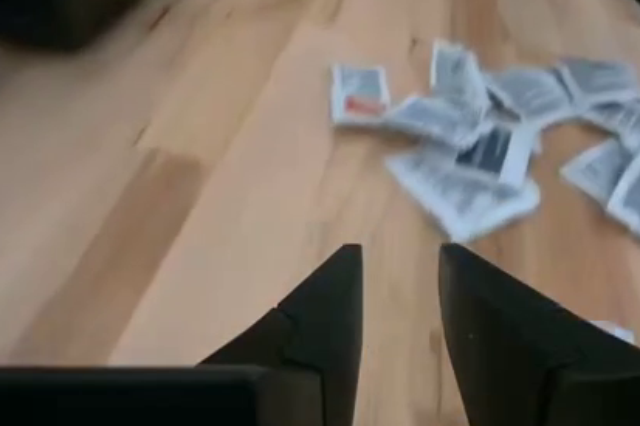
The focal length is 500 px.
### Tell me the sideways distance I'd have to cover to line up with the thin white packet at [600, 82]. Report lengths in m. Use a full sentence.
The left/right gap between the gripper fingers and the thin white packet at [600, 82] measures 0.131 m to the right.

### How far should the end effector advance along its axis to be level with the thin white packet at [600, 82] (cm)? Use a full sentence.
In the pointing direction, the distance still to close between the jaws and the thin white packet at [600, 82] is 19.8 cm.

